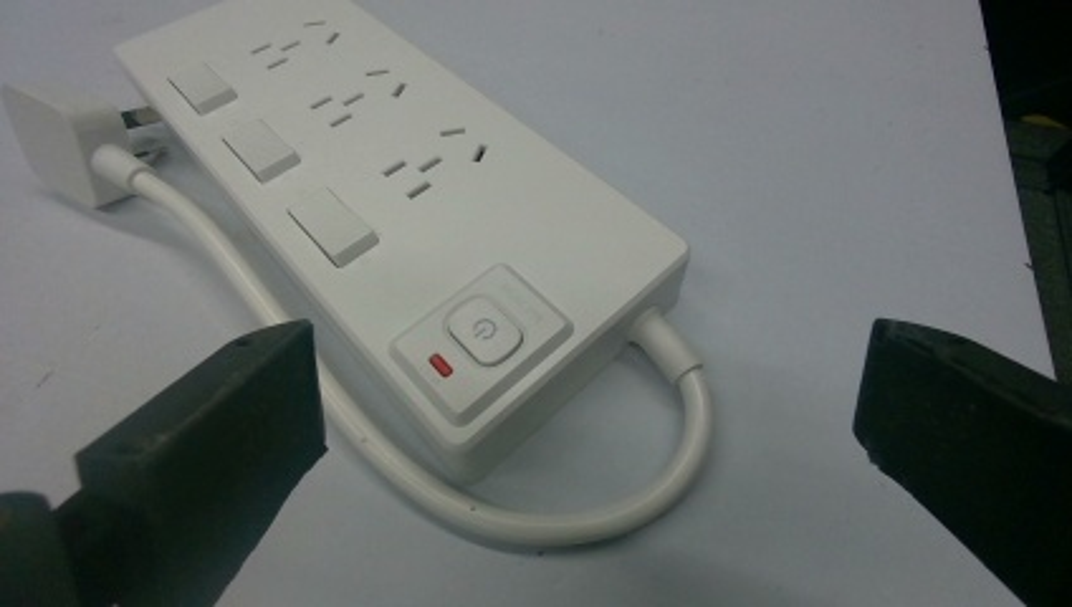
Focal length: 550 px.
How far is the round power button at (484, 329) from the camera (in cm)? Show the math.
True size ≈ 1.3 cm
Endpoints: (465, 347), (505, 312)
Size in the image = √((505 - 465)² + (347 - 312)²) = 53 px
Distance = focal length · true size / size in the image = 550 · 1.3 / 53 = 13.5 cm
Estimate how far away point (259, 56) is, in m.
0.203
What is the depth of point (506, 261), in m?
0.150
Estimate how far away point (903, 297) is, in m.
0.173
